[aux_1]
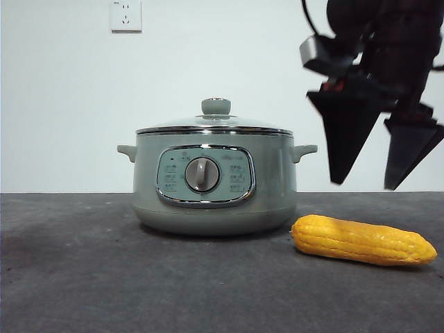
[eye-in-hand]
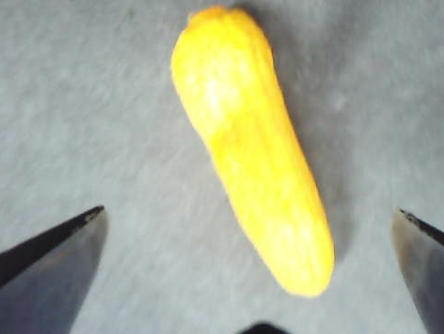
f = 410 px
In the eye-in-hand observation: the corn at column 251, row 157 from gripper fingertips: 4.3 centimetres
